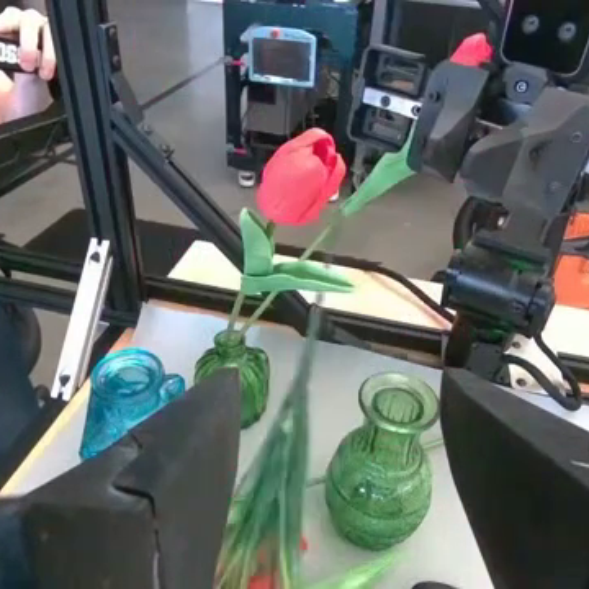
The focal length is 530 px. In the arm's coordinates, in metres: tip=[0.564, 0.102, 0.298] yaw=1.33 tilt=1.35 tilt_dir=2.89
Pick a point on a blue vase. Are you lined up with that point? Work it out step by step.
Blue vase: pixel (134, 386)
Spot straight below the gripper: below the image
Offset right in the image ≈ -0.110 m
Offset up in the image ≈ 0.172 m
Image right, in the arm's axes = (cos(yaw), sin(yaw)) = (cos(1.33), sin(1.33)) = (0.238, 0.971)
Image up, in the arm's axes = (-sin(yaw), cos(yaw)) = (-0.971, 0.238)
Move = offset right · image right + offset up · image up = -0.110 · (0.238, 0.971) + 0.172 · (-0.971, 0.238) = (-0.193, -0.066) m
Target = tip + move = (0.564, 0.102) + (-0.193, -0.066) = (0.371, 0.036) m
Length of the move = √((-0.193)² + (-0.066)²) = 0.204 m
Lined up (within 0.02 m)? 0.204 ≥ 0.02, so no
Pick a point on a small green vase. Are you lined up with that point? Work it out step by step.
Small green vase: pixel (378, 475)
Spot straight below the gripper: below the image
Offset right in the image ≈ 0.048 m
Offset up in the image ≈ 0.144 m
Image right, in the arm's axes = (cos(yaw), sin(yaw)) = (cos(1.33), sin(1.33)) = (0.238, 0.971)
Image up, in the arm's axes = (-sin(yaw), cos(yaw)) = (-0.971, 0.238)
Move = offset right · image right + offset up · image up = 0.048 · (0.238, 0.971) + 0.144 · (-0.971, 0.238) = (-0.128, 0.081) m
Target = tip + move = (0.564, 0.102) + (-0.128, 0.081) = (0.436, 0.183) m
Length of the move = √((-0.128)² + 0.081²) = 0.151 m
Lined up (within 0.02 m)? 0.151 ≥ 0.02, so no
